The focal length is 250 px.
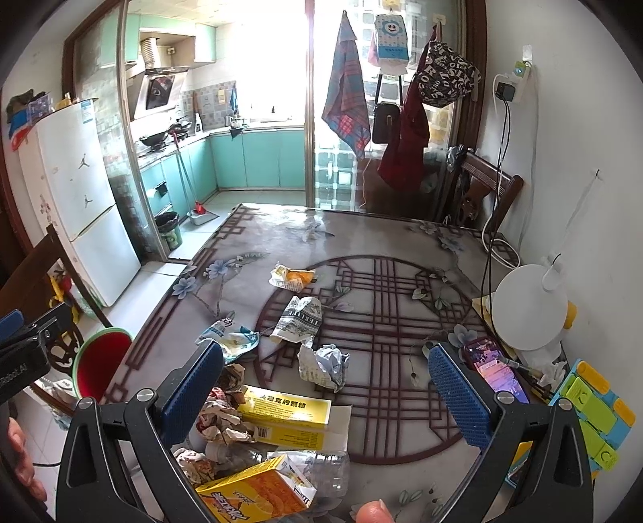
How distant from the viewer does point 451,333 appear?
0.395 meters

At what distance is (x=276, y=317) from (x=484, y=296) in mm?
434

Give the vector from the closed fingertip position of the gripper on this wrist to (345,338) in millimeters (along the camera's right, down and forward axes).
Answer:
(37, 72, 267)

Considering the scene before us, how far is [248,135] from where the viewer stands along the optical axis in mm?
2301

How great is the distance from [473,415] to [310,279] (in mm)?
407

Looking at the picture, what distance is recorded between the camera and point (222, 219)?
7.252ft

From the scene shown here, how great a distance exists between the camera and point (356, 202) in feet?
4.104

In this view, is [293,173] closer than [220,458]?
No

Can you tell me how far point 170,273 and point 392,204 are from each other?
159.7 cm

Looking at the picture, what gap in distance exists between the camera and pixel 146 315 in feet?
4.310

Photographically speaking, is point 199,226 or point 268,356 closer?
point 268,356

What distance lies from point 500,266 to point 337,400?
1.788ft

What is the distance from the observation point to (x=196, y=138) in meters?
2.125

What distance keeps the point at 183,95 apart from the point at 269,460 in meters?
3.578

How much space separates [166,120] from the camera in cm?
205.8

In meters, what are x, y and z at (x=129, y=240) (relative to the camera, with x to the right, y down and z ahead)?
(-1.492, -0.244, 1.484)

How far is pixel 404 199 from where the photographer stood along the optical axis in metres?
1.138

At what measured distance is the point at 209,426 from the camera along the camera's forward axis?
22.0 cm

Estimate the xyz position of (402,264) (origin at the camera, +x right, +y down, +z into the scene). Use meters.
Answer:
(0.182, -0.018, 0.544)

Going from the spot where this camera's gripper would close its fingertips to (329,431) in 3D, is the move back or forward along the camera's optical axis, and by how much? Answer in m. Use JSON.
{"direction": "forward", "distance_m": 0.150}

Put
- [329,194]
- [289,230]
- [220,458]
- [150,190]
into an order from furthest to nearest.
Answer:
[150,190] → [329,194] → [289,230] → [220,458]

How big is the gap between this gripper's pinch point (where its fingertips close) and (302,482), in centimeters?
18.8

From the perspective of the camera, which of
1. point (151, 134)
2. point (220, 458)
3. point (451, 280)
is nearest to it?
point (220, 458)

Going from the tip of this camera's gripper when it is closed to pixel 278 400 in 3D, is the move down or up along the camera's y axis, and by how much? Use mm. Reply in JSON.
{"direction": "down", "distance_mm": 118}

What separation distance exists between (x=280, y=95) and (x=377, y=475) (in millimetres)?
3239

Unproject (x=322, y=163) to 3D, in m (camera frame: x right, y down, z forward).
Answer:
(0.003, -0.537, 1.146)

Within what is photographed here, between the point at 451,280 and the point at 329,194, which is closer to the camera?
the point at 451,280
